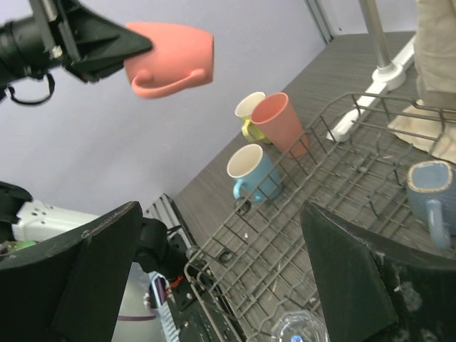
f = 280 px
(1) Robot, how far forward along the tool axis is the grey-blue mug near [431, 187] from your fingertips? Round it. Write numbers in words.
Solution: ten centimetres
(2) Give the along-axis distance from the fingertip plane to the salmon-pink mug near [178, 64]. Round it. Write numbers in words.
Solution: twenty-two centimetres
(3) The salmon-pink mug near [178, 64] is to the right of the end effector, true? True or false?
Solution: false
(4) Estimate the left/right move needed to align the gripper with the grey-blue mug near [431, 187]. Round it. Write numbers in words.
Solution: right by twenty-three centimetres
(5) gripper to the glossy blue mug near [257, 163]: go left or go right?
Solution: right
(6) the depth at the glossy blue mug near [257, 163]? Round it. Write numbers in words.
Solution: fifty-one centimetres
